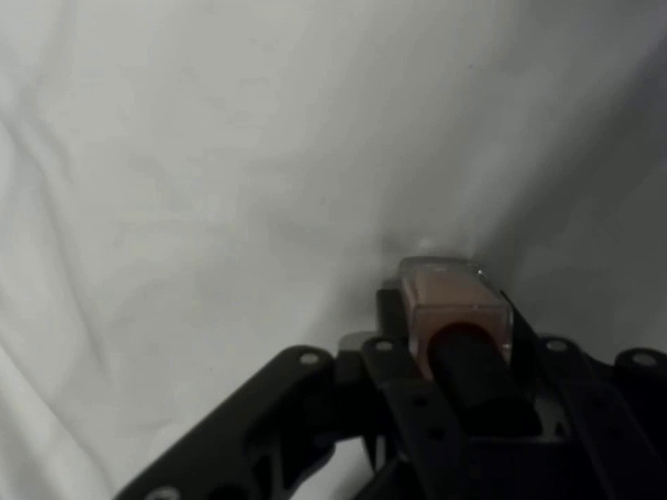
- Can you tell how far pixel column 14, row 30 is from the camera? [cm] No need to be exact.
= 19
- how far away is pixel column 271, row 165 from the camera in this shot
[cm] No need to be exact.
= 18
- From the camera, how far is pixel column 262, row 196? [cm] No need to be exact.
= 18
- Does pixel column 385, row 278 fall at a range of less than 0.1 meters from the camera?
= No
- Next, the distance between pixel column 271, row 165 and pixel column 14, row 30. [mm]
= 108
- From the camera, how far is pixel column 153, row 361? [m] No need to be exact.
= 0.21
